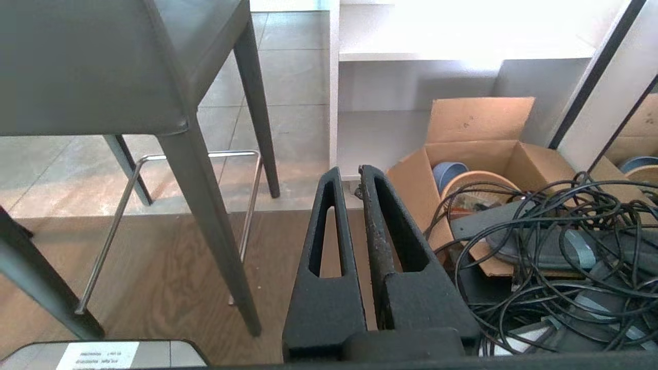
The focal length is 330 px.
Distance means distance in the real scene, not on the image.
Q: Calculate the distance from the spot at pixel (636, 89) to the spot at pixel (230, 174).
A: 104.7 cm.
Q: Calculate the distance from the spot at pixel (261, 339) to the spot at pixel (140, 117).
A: 55.4 cm.
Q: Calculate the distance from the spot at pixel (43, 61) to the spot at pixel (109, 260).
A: 72.1 cm.
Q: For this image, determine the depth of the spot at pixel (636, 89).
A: 64.4 cm.
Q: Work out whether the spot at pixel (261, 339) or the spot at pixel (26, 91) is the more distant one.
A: The spot at pixel (261, 339).
